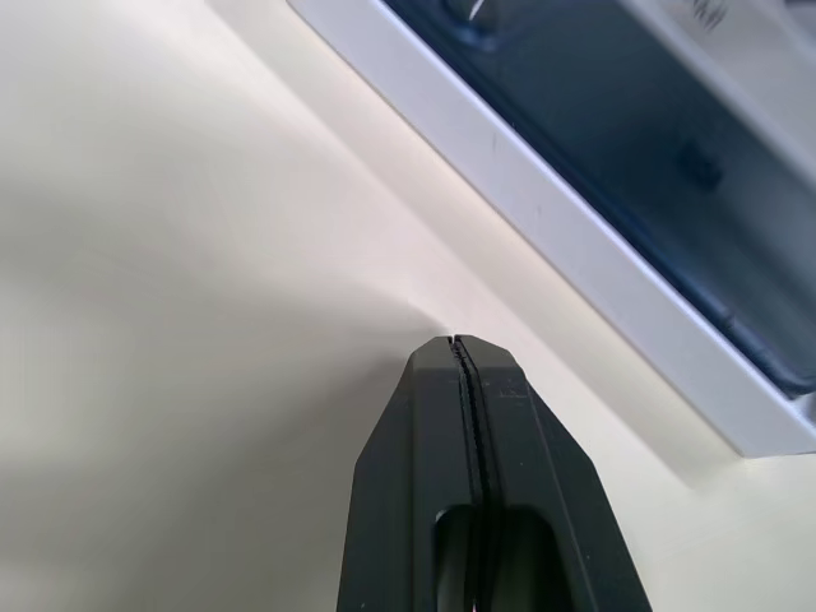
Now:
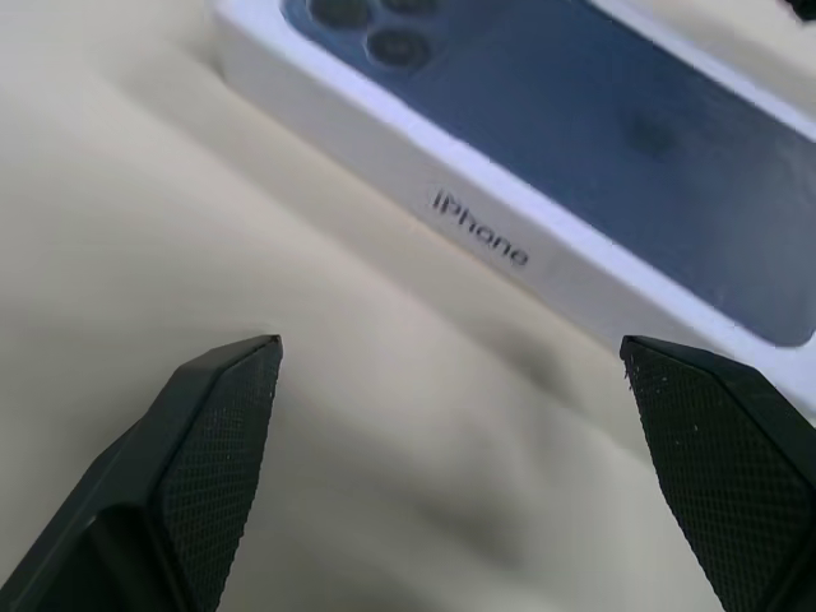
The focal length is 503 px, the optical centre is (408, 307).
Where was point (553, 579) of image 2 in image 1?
out of view
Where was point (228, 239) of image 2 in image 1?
[268, 263]
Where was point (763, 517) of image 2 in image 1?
on the gripper
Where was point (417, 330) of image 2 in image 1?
hidden
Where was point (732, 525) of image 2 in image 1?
on the gripper
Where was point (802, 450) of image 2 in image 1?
on the gripper
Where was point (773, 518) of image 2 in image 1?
on the gripper
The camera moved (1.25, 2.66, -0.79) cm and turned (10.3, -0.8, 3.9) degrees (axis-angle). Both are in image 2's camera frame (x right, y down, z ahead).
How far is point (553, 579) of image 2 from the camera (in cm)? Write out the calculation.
Same point in image 1: out of view, so can't triangulate
Estimated depth: about 9.6 cm
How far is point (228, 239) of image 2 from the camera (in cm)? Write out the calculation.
Same point in image 1: (268, 263)
Lens distortion: small
With the camera's turn undone = (268, 263) rotated by (-10.3, 0.8, -3.9) degrees = (276, 363)
Disparity in y = 363 - 239 = 124 px
Pixels from centre = 363 - 307 = 56 px
Depth = (focal length * move down - pixels from centre * move ahead) / disparity = (503 * 2.66 - 56 * (-0.79)) / 124 = (1337.98 - (-44.24)) / 124 = 1382.22 / 124 = 11.1 cm
